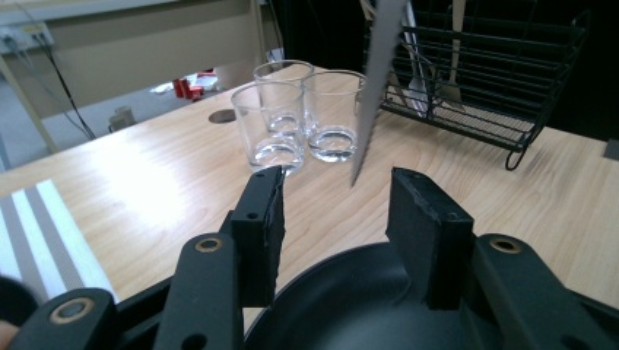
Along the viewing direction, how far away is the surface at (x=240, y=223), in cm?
The camera is 7.3 cm from the surface at (x=240, y=223).
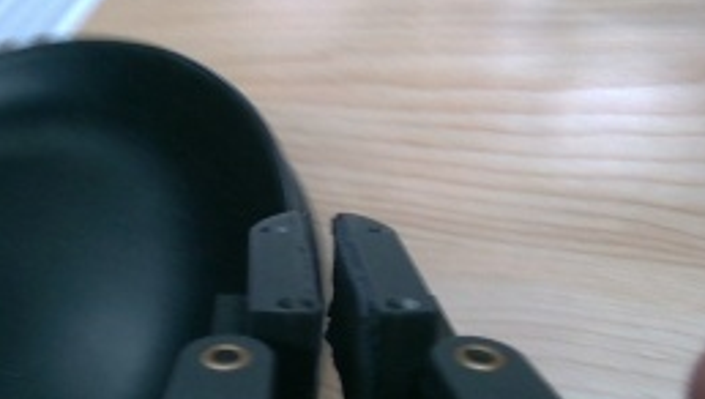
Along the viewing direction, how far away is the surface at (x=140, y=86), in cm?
The camera is 18.8 cm from the surface at (x=140, y=86).
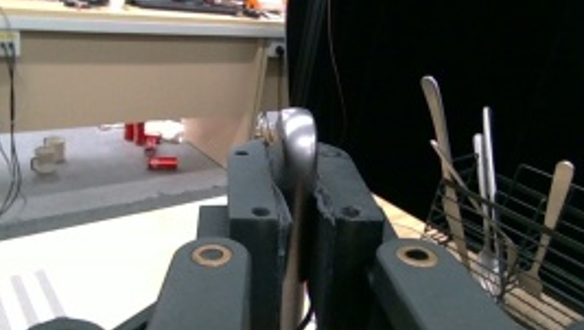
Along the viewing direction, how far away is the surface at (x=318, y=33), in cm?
The camera is 163.6 cm from the surface at (x=318, y=33).
